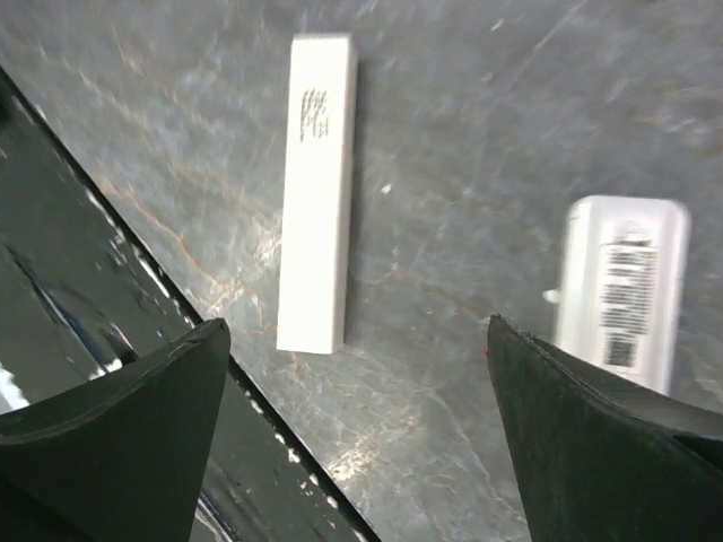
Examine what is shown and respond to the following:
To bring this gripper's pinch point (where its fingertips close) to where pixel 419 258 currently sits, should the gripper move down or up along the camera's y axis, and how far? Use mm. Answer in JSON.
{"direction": "up", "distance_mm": 24}

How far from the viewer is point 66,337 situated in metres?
0.29

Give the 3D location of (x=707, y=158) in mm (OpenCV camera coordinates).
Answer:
(160, -52, 224)

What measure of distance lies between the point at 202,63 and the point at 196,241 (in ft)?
0.32

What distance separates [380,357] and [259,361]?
0.220 ft

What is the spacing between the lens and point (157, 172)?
0.907 feet

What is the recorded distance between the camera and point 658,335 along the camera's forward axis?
210 mm

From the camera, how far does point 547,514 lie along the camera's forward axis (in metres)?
0.10

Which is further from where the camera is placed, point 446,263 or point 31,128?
point 31,128

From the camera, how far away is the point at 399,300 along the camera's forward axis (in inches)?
9.94

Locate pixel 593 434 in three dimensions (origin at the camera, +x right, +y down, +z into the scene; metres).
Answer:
(0.039, 0.027, 0.081)

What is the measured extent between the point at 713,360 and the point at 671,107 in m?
0.12

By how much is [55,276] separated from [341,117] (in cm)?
19.6

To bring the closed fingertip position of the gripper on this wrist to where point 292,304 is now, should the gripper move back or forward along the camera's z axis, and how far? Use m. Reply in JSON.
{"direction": "forward", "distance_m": 0.089}

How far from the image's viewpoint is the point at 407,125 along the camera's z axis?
250 millimetres

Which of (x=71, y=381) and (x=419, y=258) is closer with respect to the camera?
(x=419, y=258)

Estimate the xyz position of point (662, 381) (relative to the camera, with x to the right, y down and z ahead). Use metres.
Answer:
(0.133, 0.049, 0.214)

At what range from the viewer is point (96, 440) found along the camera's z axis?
75mm

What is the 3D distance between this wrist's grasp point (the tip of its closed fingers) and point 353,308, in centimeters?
10.8

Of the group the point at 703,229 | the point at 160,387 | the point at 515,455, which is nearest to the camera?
the point at 160,387

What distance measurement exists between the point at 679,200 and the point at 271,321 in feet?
0.69

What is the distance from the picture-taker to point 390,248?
0.829 feet

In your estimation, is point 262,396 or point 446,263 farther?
point 262,396

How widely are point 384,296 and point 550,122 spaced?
0.12 m

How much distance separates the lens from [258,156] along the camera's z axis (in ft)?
0.87

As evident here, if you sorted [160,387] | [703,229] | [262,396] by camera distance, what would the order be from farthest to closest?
1. [262,396]
2. [703,229]
3. [160,387]

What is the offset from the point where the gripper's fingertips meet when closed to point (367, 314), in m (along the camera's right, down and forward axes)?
(0.005, 0.005, 0.106)
